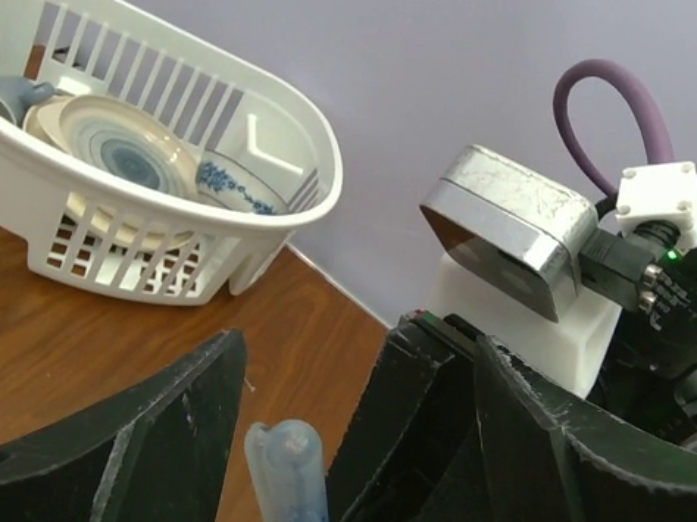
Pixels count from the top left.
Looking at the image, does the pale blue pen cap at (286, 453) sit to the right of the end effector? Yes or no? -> no
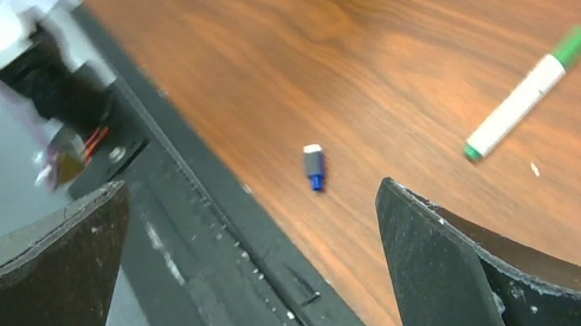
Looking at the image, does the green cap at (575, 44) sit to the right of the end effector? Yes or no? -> yes
